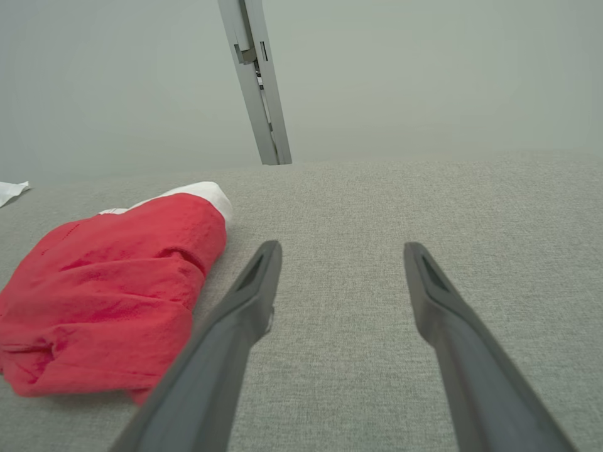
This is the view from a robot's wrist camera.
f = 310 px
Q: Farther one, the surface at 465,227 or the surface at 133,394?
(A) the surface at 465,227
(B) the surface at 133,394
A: A
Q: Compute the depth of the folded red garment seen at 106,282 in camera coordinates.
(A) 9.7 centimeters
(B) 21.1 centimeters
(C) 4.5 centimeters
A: B
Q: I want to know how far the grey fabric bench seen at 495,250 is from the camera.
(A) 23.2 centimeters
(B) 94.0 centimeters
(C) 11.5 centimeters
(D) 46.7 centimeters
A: A
